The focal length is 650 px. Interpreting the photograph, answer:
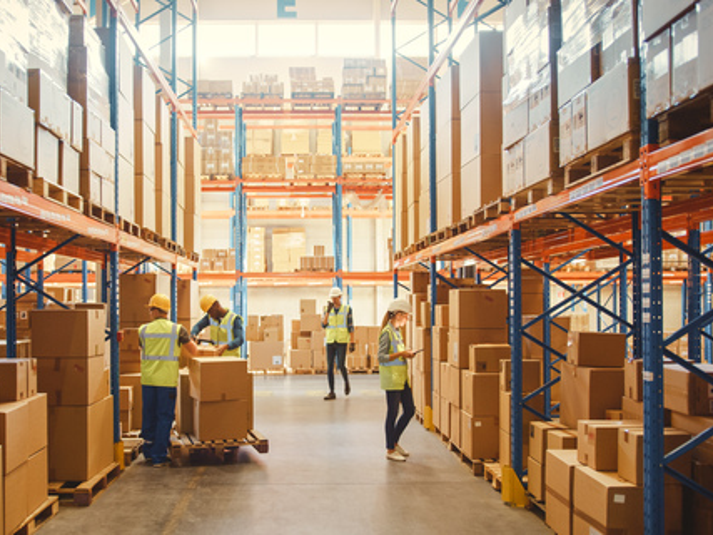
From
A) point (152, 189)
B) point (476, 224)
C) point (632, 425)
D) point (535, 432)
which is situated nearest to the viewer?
point (632, 425)

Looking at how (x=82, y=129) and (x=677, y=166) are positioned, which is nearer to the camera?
(x=677, y=166)

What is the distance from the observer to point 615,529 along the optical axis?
13.8 feet

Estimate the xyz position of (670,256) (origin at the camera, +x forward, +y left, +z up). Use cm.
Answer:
(1555, -713, 25)

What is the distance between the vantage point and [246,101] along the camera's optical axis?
53.9 ft

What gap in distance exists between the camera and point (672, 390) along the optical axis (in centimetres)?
428

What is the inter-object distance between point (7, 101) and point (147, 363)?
10.9 feet

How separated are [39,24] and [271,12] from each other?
17.3 metres

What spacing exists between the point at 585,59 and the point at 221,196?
17.3 meters

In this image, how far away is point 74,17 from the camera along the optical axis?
6099 mm

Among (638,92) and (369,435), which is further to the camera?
(369,435)

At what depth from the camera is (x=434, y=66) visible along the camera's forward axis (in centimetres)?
851

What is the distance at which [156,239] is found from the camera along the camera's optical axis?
8695 millimetres

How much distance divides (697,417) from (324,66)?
19.3m

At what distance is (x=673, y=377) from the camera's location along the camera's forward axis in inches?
168

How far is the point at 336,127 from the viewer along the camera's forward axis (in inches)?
647

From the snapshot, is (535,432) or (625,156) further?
(535,432)

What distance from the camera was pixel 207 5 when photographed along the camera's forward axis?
2084cm

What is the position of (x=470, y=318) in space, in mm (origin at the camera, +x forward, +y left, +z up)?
(7496, -1271, -576)

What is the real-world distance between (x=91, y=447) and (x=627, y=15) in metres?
5.48

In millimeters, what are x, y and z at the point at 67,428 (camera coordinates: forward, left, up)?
(5747, 2649, -1479)

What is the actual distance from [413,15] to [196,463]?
18.3 m

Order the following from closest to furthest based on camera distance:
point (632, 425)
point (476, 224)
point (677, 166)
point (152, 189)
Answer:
1. point (677, 166)
2. point (632, 425)
3. point (476, 224)
4. point (152, 189)
